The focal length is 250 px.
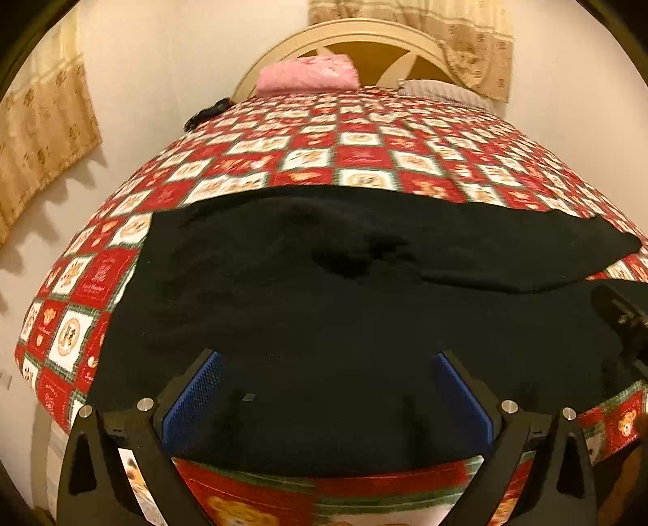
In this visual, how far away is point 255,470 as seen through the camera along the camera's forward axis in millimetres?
105

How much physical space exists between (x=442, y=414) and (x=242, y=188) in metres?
0.355

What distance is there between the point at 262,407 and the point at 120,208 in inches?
18.28

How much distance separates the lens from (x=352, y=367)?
0.152 m

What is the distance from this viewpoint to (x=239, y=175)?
377 mm

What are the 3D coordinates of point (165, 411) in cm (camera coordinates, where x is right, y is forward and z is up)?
(-5.4, 6.0, -4.9)

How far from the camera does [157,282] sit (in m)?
0.212

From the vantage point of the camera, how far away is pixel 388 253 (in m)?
0.220

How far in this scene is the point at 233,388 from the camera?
141mm

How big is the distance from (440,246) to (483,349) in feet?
0.372

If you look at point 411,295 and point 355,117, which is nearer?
point 411,295

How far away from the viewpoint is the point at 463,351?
0.154 m

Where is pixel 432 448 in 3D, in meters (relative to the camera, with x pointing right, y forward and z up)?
(0.064, 0.107, -0.108)

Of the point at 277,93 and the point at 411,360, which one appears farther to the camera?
the point at 277,93

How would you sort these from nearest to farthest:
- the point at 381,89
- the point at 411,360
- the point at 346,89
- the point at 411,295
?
the point at 411,360, the point at 411,295, the point at 346,89, the point at 381,89

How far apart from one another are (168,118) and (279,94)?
941 millimetres

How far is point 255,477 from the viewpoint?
10.3 cm

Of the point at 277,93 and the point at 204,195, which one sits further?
the point at 277,93

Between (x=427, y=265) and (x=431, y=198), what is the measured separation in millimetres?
117

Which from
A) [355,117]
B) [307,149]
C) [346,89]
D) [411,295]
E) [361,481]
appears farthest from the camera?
[346,89]

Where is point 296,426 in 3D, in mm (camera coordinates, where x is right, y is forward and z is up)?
(-17, 124, -96)

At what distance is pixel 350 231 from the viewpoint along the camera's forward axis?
0.720ft

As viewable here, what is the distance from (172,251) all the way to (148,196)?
0.241 metres
